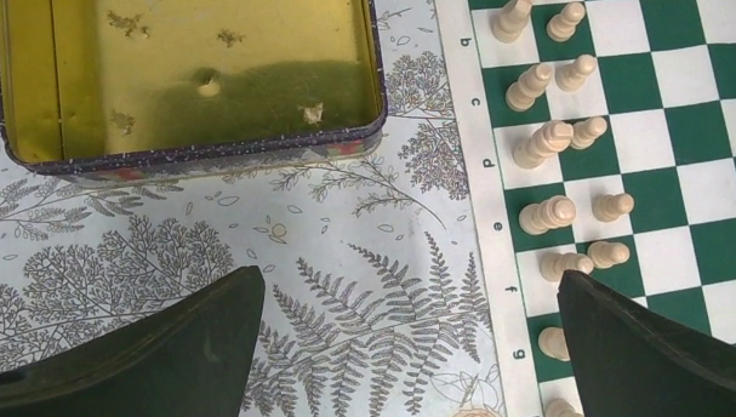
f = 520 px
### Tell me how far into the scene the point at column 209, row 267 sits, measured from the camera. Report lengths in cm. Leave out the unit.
28.9

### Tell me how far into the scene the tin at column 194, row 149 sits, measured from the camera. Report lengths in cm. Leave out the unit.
24.5

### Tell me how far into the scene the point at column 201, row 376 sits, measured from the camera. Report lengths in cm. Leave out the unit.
10.9

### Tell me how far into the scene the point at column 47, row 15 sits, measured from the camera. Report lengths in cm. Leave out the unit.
29.6

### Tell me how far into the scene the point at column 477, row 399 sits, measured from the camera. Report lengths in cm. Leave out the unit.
28.2

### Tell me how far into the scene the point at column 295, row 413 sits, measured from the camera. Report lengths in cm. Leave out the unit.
28.0

